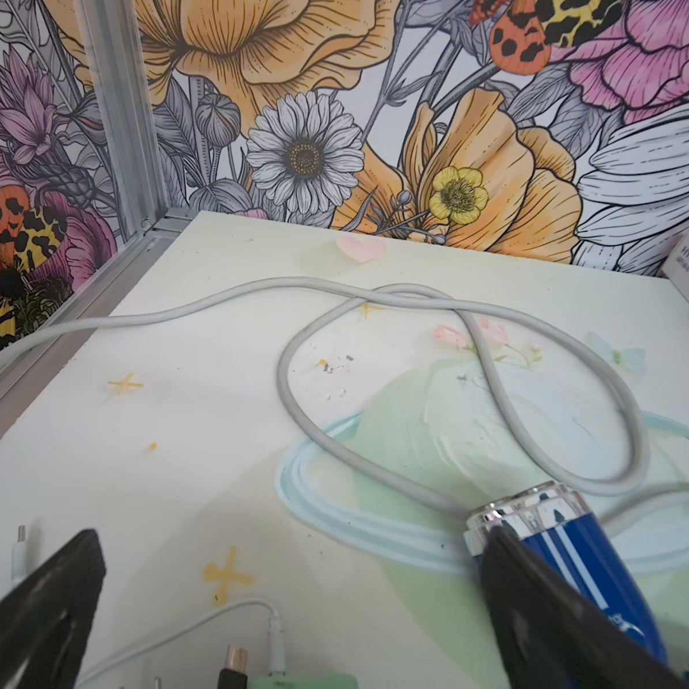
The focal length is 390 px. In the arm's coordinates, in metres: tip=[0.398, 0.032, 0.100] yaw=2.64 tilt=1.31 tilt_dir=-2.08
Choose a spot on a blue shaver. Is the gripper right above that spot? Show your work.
Blue shaver: pixel (548, 518)
Going straight down, the gripper lands at: (288, 649)
Offset right in the image ≈ 0.107 m
Offset up in the image ≈ 0.034 m
Image right, in the arm's axes = (cos(yaw), sin(yaw)) = (cos(2.64), sin(2.64)) = (-0.877, 0.481)
Image up, in the arm's axes = (-sin(yaw), cos(yaw)) = (-0.481, -0.877)
Move = offset right × image right + offset up × image up = 0.107 × (-0.877, 0.481) + 0.034 × (-0.481, -0.877) = (-0.110, 0.022) m
New position = tip + move = (0.398, 0.032) + (-0.110, 0.022) = (0.288, 0.054) m
Length of the move = √((-0.110)² + 0.022²) = 0.112 m
Lined up (within 0.02 m)? 0.112 ≥ 0.02, so no
